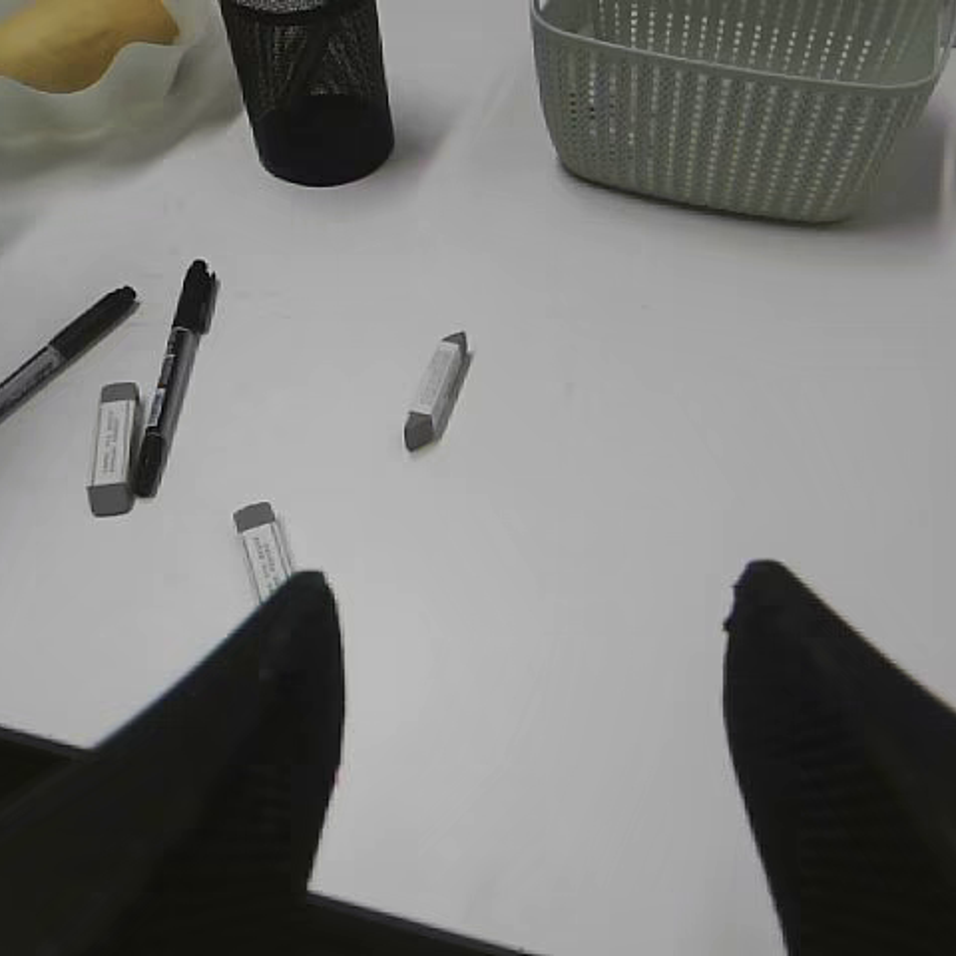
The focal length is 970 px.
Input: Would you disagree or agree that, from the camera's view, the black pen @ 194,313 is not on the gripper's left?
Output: disagree
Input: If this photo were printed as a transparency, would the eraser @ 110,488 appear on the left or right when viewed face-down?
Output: right
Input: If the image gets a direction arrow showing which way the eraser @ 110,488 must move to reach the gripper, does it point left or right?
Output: right
